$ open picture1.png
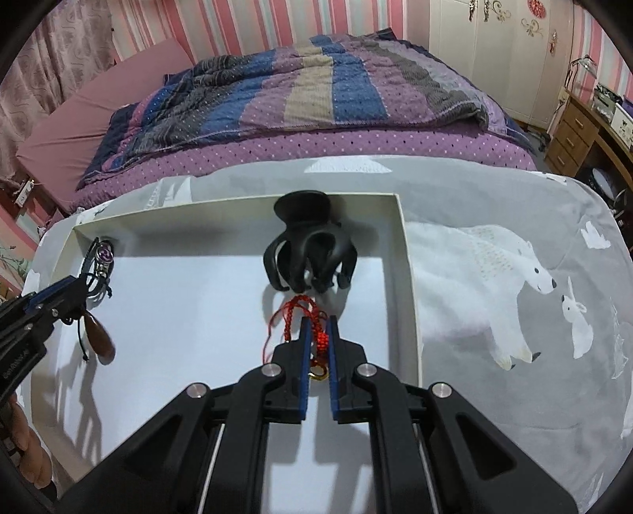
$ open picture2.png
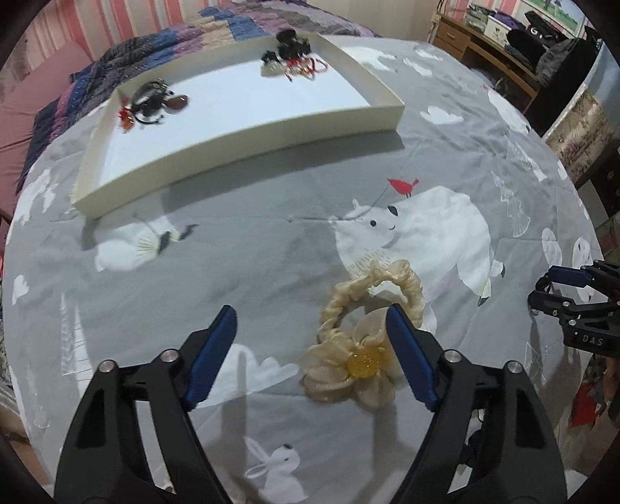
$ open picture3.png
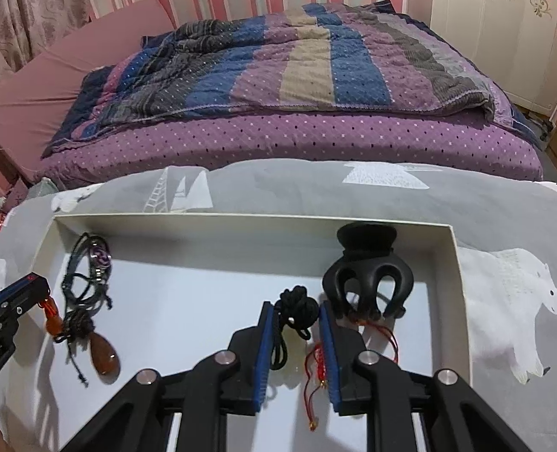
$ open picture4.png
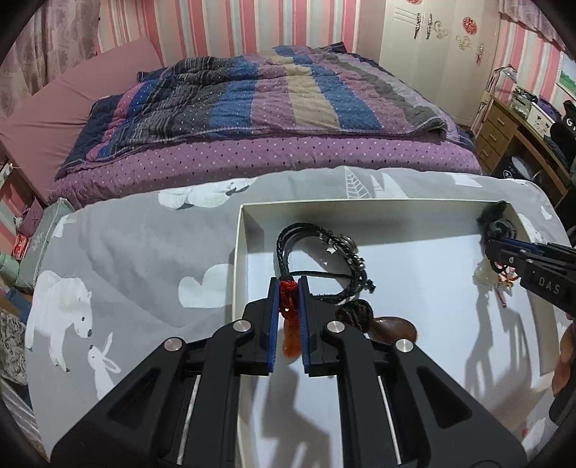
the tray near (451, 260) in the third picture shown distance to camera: 5 in.
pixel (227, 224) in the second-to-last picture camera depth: 6 in.
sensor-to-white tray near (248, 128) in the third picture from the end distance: 6 in.
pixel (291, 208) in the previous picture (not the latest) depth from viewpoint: 8 in.
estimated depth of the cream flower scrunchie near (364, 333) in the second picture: 5 in.
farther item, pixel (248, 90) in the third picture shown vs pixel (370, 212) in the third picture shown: Pixel (248, 90) in the third picture shown.
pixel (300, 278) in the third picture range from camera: 6 in.
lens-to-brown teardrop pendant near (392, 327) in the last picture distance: 5 in.
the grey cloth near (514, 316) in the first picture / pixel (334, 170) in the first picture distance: 7 in.
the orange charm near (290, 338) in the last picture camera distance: 5 in.
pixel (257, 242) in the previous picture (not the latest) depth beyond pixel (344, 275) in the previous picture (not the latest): 1 in.
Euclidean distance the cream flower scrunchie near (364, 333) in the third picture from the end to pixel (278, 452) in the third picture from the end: 4 in.
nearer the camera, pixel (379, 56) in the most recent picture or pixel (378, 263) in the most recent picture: Pixel (378, 263) in the most recent picture.
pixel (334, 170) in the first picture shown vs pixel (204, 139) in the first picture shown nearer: Pixel (334, 170) in the first picture shown.
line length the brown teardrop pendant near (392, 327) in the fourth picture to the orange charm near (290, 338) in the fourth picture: 3 in.
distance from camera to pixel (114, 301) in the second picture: 5 in.
